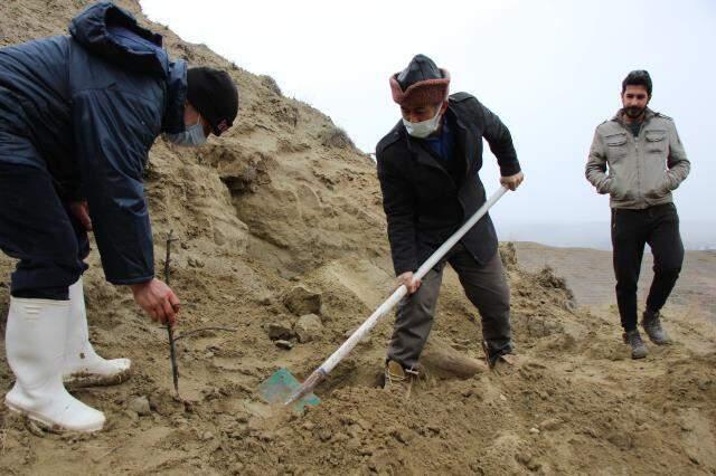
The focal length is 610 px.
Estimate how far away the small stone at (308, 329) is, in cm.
413.3
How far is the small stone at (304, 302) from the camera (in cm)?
441.8
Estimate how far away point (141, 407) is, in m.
2.736
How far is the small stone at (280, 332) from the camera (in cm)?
405.5
